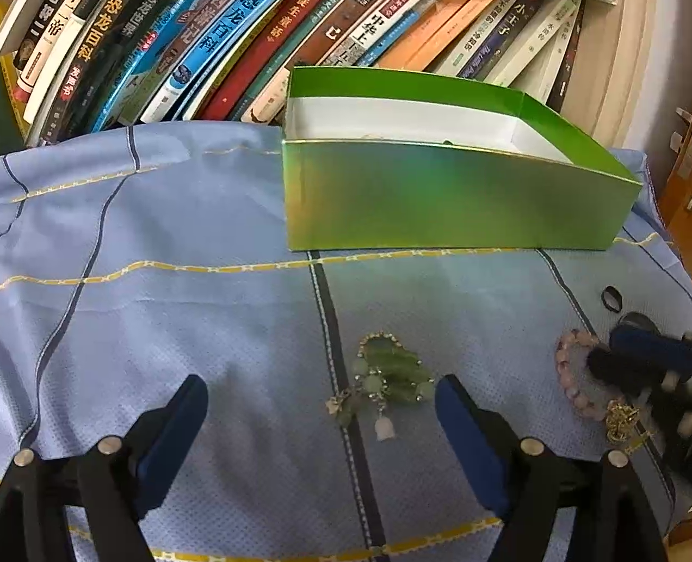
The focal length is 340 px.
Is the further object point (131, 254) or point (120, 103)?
point (120, 103)

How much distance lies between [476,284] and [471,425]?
12.4cm

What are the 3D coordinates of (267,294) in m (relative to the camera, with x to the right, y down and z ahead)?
(-0.043, 0.007, 0.178)

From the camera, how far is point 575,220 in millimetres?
203

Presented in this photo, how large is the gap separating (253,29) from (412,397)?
0.339 meters

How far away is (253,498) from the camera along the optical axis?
10.7 cm

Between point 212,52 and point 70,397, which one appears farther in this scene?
point 212,52

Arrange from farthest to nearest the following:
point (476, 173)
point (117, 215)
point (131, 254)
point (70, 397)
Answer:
point (117, 215), point (131, 254), point (476, 173), point (70, 397)

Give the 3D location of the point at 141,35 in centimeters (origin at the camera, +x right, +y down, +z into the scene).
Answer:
(-18.5, -23.4, 20.5)

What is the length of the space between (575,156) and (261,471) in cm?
36.0

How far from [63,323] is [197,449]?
0.124 metres

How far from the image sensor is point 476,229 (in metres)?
0.202

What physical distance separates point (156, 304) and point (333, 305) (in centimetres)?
9.9

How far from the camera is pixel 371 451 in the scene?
0.126 m

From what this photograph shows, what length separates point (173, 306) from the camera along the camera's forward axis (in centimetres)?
16.6

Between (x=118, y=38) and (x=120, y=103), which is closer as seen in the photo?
(x=118, y=38)

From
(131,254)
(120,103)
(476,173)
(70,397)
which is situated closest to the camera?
(70,397)

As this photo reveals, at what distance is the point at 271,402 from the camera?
137 mm

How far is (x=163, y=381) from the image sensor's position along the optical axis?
5.34 inches

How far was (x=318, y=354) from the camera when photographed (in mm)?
156

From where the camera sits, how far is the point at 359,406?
0.457ft

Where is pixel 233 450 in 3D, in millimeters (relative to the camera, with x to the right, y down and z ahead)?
(-46, 70, 120)

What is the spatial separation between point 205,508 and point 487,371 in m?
0.143
